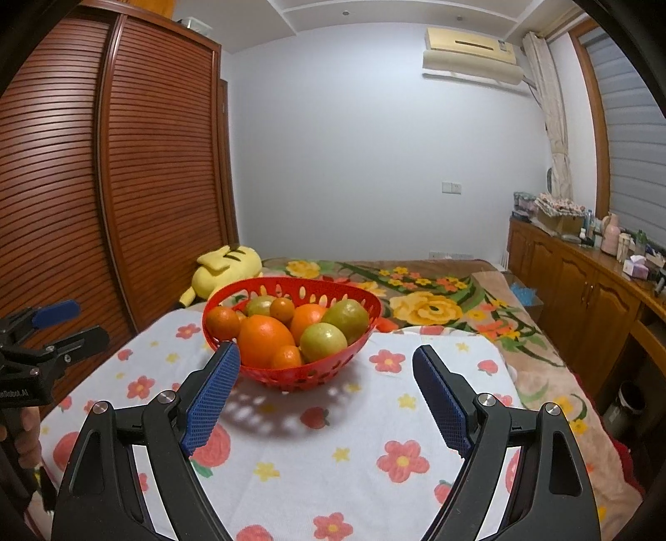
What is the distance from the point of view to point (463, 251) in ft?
6.665

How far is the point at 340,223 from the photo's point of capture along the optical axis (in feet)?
7.147

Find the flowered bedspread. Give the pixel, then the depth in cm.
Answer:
(429, 308), 101.1 cm

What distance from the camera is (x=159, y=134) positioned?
2.506ft

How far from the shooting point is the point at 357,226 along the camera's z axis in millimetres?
2155

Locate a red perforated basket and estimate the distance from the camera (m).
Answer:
(287,289), 0.445 m

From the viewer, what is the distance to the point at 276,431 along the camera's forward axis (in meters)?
0.256

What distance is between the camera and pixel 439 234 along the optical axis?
2024 millimetres

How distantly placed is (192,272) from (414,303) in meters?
1.017

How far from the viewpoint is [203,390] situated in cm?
7.3

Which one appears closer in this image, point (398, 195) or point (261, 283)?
point (261, 283)

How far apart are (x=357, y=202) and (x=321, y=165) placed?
43.0 centimetres

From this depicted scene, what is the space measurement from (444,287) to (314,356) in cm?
107.6

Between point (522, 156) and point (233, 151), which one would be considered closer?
point (522, 156)

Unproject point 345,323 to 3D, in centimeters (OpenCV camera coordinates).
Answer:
(2.3, 5.8, 30.7)

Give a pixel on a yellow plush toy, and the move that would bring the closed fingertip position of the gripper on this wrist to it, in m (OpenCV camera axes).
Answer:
[227,271], offset (-0.438, -0.055, 0.949)

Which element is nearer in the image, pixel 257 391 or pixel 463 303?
pixel 257 391

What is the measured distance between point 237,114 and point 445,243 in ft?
7.282

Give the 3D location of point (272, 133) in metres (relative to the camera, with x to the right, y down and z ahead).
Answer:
(-0.467, -1.238, 1.963)

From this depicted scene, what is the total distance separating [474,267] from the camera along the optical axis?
132.9 cm
